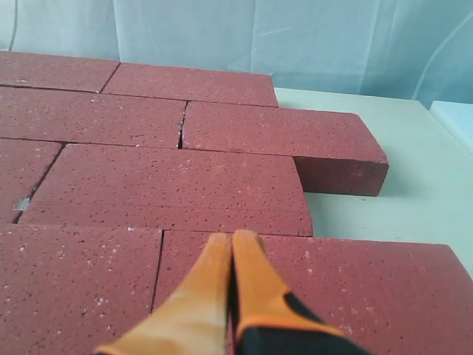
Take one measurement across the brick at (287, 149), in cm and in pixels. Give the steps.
True span ≈ 22.9 cm
Edge pixels: (183, 141), (385, 157)
Span in pixels = √((385 − 183)² + (157 − 141)²) = 203 px
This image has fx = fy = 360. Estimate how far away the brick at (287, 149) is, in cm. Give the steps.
Distance = focal length × true span ÷ span in pixels = 360 × 22.9 ÷ 203 = 40.6 cm
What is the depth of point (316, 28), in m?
0.652
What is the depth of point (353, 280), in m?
0.271
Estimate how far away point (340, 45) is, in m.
0.667
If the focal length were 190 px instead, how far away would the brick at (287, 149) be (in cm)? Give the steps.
Distance = focal length × true span ÷ span in pixels = 190 × 22.9 ÷ 203 = 21.4 cm
